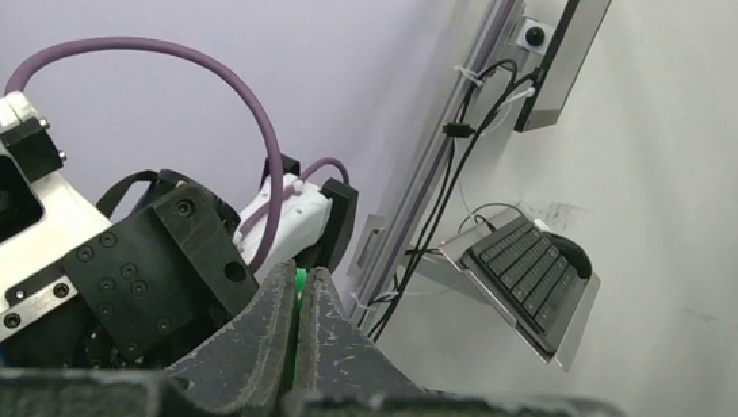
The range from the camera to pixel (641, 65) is 1.035 meters.
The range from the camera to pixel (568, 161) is 1.078 meters.
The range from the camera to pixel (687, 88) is 1.088 meters.
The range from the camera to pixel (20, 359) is 0.204 meters.
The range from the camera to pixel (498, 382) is 1.290 meters.
